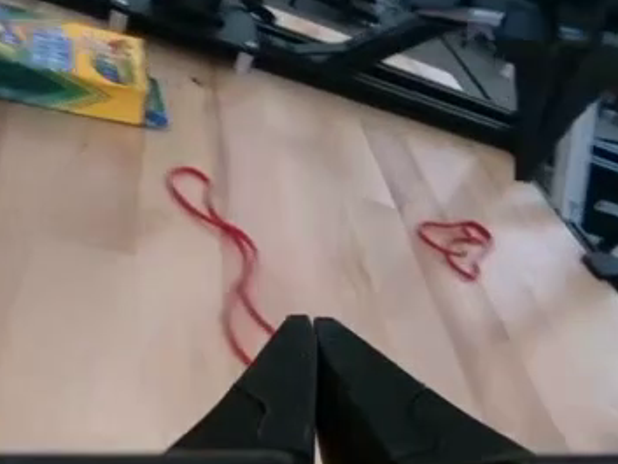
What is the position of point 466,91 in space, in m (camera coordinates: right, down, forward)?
(0.172, -0.155, 0.647)

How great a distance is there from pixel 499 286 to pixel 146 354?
0.259 metres

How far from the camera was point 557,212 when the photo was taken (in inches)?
21.38

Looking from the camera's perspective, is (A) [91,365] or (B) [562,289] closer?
(A) [91,365]

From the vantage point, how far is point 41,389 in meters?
0.199

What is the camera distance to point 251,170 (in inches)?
14.76

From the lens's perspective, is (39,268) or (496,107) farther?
(496,107)

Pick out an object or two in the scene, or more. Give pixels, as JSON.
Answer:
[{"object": "red rubber band", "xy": [228, 232]}]

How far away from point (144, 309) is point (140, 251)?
37 millimetres

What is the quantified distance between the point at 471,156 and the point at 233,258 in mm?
337

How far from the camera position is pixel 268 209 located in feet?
1.148

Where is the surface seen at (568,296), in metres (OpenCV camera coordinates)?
(0.188, 0.048, 0.429)

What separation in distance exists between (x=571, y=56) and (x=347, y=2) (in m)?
3.476

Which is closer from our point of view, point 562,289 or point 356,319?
point 356,319

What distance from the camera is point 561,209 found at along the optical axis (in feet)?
1.783

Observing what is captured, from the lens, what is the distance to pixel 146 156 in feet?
1.108

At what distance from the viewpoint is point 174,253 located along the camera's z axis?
0.931 feet

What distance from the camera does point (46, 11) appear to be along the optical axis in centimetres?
42.6
